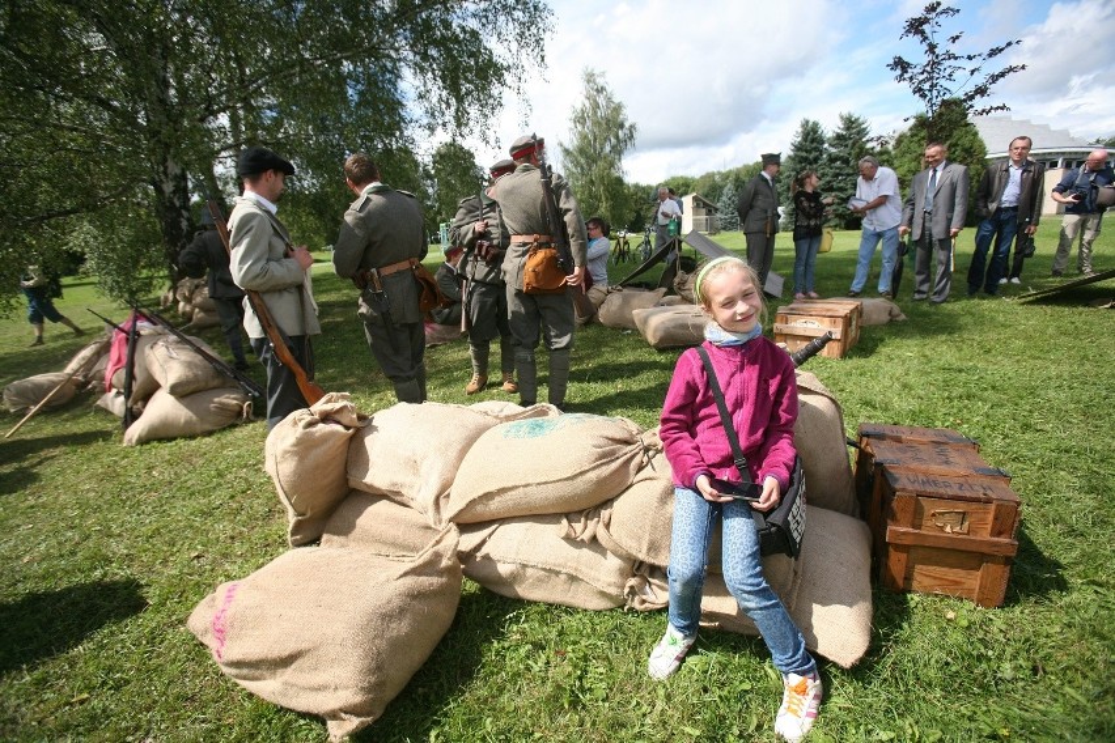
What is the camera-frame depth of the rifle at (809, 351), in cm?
248.6
